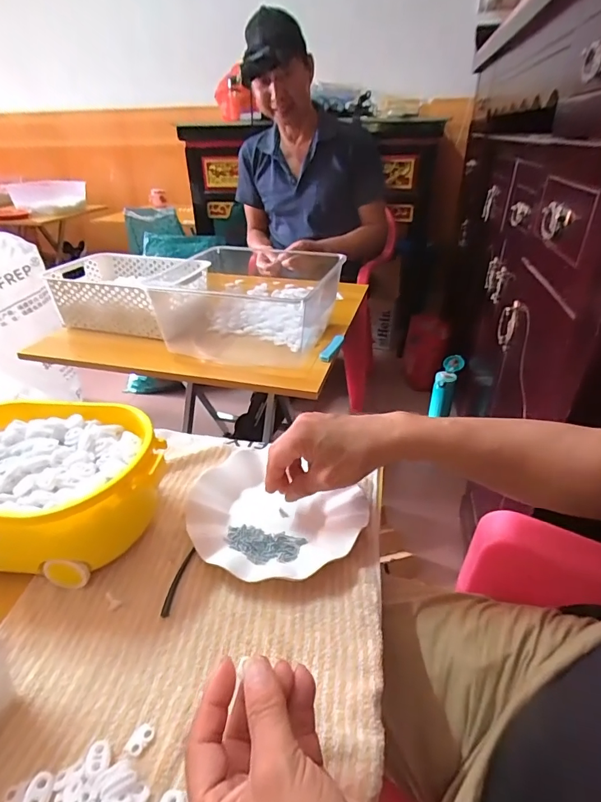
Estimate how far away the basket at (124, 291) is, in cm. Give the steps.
Edge pixels: (45, 280), (187, 261)
Physical span ≈ 30.9 cm
Span in pixels = √((187 - 45)² + (280 - 261)²) = 143 px
Focal length ≈ 430 px
Distance from the camera = focal length × physical span / span in pixels = 430 × 30.9 / 143 = 92.9 cm
